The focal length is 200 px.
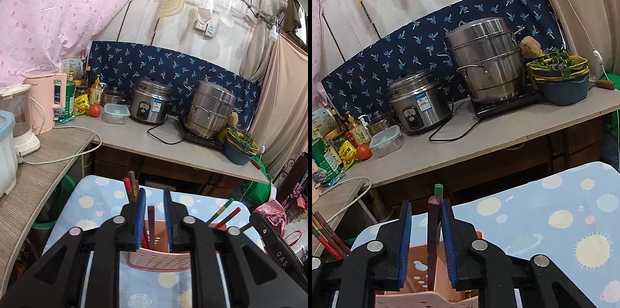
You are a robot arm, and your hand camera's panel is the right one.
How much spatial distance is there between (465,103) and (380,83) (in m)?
0.50

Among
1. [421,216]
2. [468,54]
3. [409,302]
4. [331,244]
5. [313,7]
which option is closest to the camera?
[409,302]

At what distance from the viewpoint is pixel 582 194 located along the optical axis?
362 mm

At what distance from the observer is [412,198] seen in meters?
0.82

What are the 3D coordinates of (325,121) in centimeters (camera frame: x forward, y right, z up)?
(99.2, -82.6, 19.9)

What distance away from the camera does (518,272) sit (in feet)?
0.23

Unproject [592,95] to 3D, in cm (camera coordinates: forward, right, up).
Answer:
(67.2, 51.2, 22.4)

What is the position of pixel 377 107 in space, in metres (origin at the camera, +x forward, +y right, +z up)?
(1.147, -0.538, 0.294)

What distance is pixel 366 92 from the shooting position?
1079mm

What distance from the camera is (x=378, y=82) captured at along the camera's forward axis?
105.0 cm

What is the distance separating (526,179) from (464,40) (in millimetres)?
599

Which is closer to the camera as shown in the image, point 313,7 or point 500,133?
point 500,133

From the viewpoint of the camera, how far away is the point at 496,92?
755 millimetres

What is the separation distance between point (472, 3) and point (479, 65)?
19.69 inches

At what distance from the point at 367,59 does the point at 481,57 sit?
2.285 ft

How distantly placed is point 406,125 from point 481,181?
16.29 inches

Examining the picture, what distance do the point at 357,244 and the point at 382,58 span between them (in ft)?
3.16

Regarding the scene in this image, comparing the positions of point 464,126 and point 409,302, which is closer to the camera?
point 409,302

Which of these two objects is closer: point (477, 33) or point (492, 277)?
point (492, 277)

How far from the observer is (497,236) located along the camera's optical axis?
35.8cm

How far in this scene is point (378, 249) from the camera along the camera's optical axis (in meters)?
0.07

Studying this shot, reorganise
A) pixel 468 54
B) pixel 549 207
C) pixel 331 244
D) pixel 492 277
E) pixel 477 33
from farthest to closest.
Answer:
pixel 468 54
pixel 477 33
pixel 549 207
pixel 331 244
pixel 492 277

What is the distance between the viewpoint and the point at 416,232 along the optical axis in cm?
43.2
